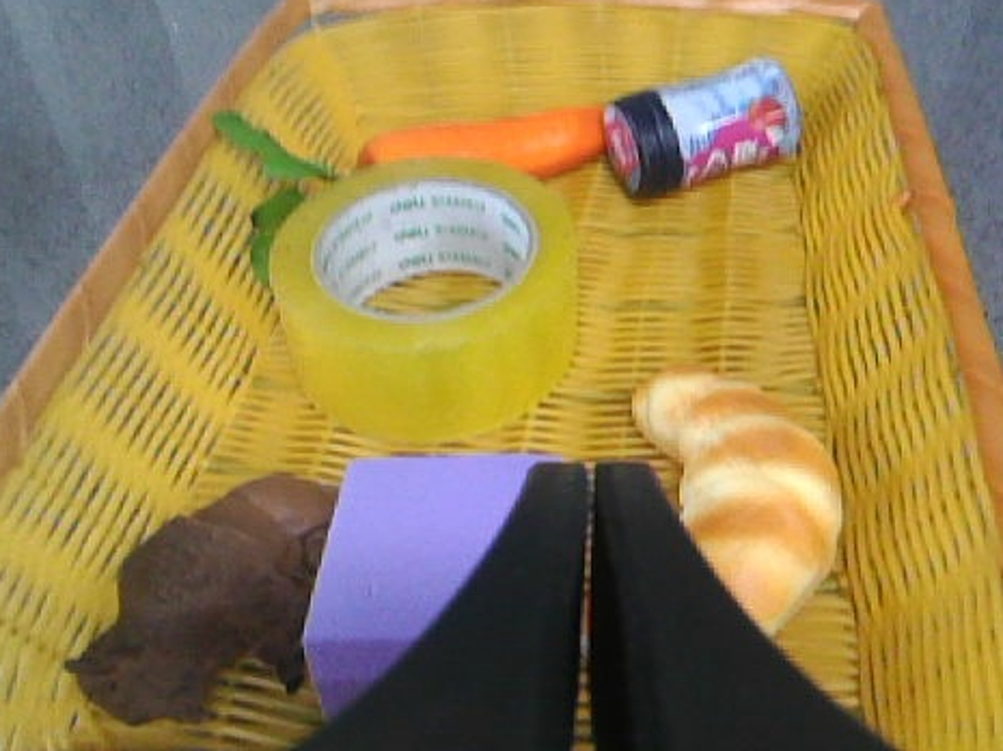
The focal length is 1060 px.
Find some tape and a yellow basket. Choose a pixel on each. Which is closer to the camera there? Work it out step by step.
Tape: pixel (417, 376), depth ≈ 35.9 cm
Yellow basket: pixel (809, 275), depth ≈ 43.6 cm
Compare the depths: 35.9 < 43.6
Closer to the camera: tape
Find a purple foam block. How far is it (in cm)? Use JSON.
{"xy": [417, 519], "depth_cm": 27.9}
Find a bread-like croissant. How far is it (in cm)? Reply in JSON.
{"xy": [762, 484], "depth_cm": 31.1}
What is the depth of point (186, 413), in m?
0.369
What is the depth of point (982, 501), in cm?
28.7
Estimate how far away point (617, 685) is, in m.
0.081
